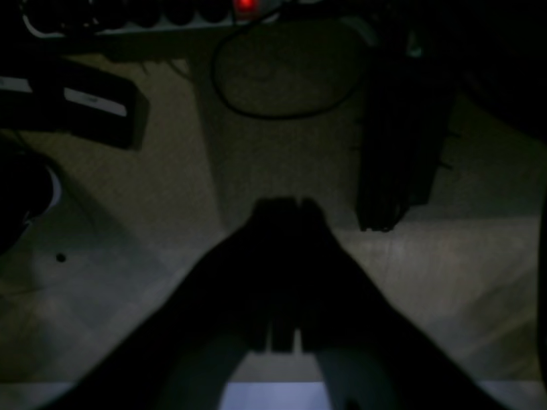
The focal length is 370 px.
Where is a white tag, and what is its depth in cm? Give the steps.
Position in the image: (75, 96)
Edges: (64, 93), (126, 111)
Span in pixels = √((126 - 64)² + (111 - 93)²) = 65 px
True span ≈ 9.6 cm
Distance = focal length × true span / span in pixels = 370 × 9.6 / 65 = 54.6 cm
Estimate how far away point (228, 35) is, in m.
0.52
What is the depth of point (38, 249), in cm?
78.9
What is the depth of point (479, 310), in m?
0.82
